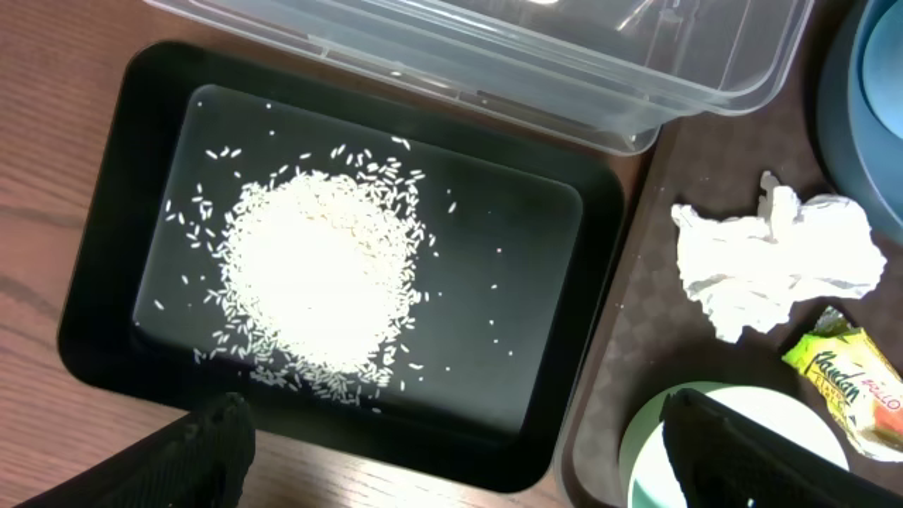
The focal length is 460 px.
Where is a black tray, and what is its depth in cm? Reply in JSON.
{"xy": [481, 446], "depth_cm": 27.9}
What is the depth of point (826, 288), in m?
0.268
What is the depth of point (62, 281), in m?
0.275
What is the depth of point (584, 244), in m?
0.274
